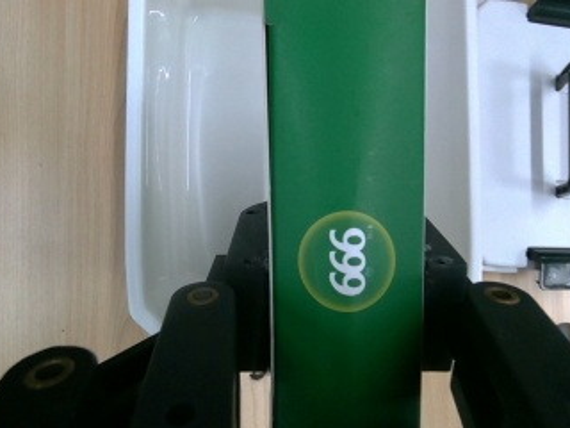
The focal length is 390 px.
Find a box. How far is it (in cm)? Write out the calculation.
Location: (346, 179)
Edges: (271, 214), (423, 214)
Size in the image = 423 - 271 = 152 px
True size ≈ 2.7 cm
Depth = focal length * true size / size in the image = 390 * 2.7 / 152 = 6.9 cm
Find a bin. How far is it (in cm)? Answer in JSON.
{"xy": [179, 179], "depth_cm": 29.6}
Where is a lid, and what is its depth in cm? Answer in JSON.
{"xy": [544, 134], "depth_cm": 33.3}
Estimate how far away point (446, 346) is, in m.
0.080
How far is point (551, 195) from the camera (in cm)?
33.2
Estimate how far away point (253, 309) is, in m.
0.081
